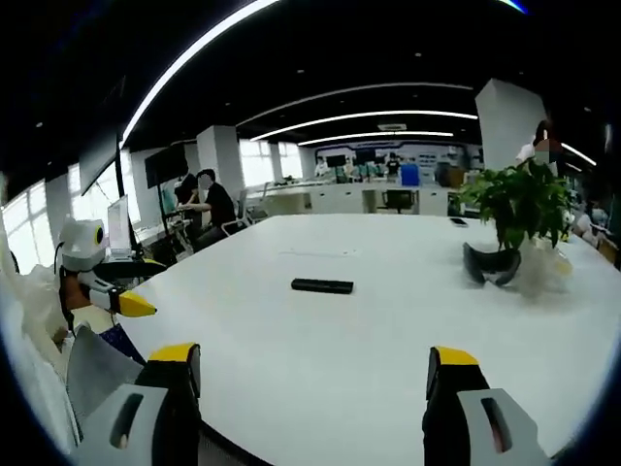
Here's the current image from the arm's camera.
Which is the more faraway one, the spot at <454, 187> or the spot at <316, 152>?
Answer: the spot at <316, 152>
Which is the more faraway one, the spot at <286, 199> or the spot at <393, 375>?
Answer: the spot at <286, 199>
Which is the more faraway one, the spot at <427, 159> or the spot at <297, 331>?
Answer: the spot at <427, 159>
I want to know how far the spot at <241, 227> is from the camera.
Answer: 2.19 m
